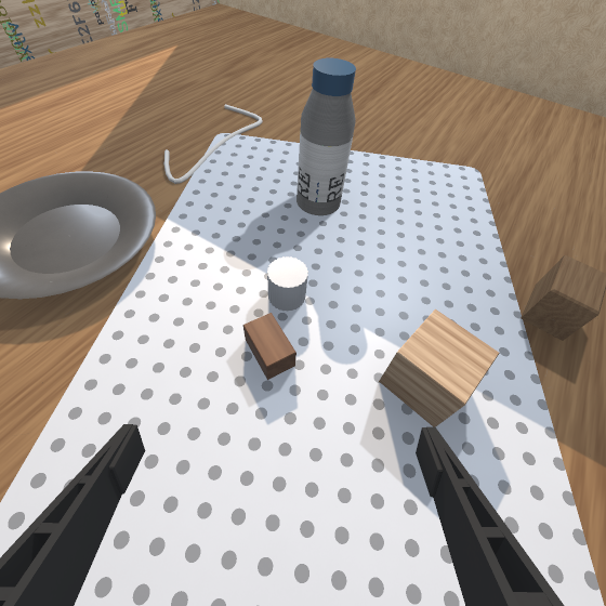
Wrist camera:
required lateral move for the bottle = right
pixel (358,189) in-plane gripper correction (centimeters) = 6.3 to the right, 3.7 up
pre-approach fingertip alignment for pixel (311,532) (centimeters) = 1.2 to the right, 8.5 down
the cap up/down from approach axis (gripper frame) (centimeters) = 0.2 up
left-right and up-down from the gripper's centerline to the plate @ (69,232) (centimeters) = 18.5 to the left, 1.8 up
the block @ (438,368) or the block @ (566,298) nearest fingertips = block @ (438,368)
